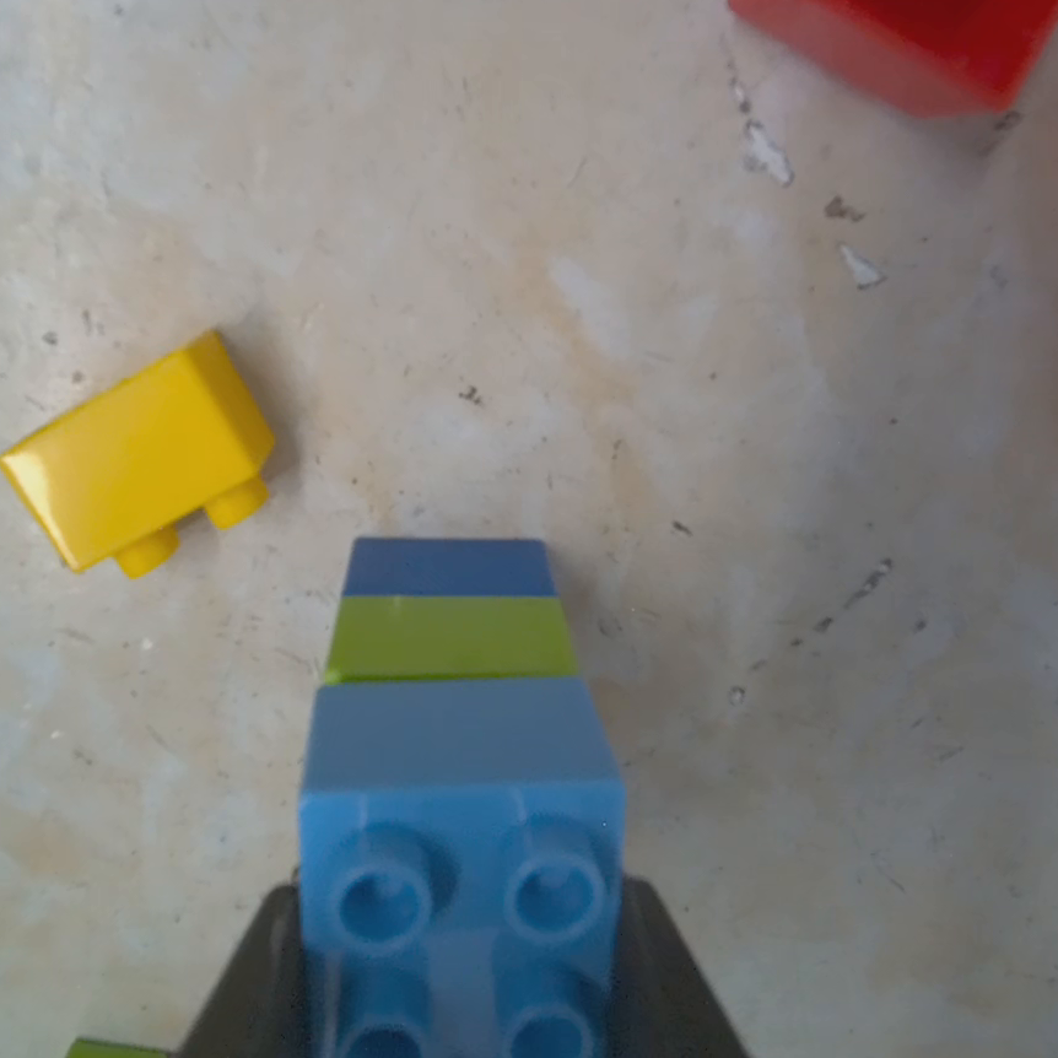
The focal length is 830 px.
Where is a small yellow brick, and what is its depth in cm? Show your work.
Position in the image: (158, 449)
Endpoints: (45, 530), (257, 407)
Size in pixels = sqrt((257 - 45)**2 + (530 - 407)**2) = 245 px
True size ~ 3.4 cm
Distance from the camera = focal length * true size / size in pixels = 830 * 3.4 / 245 = 11.5 cm
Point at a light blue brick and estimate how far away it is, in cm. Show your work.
Position in the image: (462, 781)
Endpoints: (301, 899), (617, 899)
Size in pixels = 617 - 301 = 316 px
True size ~ 3.0 cm
Distance from the camera = focal length * true size / size in pixels = 830 * 3.0 / 316 = 7.9 cm
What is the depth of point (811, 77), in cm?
11.7
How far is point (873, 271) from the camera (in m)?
0.125
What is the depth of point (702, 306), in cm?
12.6
